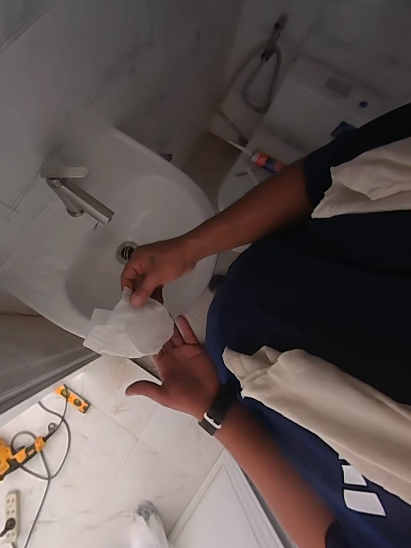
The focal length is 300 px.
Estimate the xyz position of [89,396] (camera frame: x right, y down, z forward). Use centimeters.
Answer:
(-52.1, 50.7, 135.1)

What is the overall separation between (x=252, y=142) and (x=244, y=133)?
507 millimetres

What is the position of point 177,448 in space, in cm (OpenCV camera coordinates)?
(-14.1, 72.1, 141.5)

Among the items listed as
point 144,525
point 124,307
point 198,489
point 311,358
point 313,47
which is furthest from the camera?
point 198,489

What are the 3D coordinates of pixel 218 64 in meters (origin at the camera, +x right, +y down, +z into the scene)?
(0.050, -0.924, 1.188)

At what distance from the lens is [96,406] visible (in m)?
1.356

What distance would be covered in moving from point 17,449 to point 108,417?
1.236 ft

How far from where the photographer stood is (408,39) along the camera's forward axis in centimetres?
95.6

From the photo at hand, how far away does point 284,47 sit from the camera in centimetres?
105.7

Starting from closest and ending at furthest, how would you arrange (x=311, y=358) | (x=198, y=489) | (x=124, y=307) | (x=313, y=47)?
(x=311, y=358), (x=124, y=307), (x=313, y=47), (x=198, y=489)

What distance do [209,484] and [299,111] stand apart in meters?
1.544

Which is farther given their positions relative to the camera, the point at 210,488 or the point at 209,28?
the point at 210,488

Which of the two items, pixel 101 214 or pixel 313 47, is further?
pixel 313 47

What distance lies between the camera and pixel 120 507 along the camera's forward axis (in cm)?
134.9

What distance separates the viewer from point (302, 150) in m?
1.178

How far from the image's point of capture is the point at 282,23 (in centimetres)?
96.2

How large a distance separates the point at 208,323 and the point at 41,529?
4.307 feet

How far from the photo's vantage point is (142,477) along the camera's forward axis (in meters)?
1.361

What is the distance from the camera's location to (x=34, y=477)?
4.269ft

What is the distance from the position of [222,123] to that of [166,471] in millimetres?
1672

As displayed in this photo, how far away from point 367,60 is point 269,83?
364 mm

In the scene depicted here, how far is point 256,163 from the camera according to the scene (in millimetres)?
1141

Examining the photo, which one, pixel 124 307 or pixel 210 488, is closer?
pixel 124 307
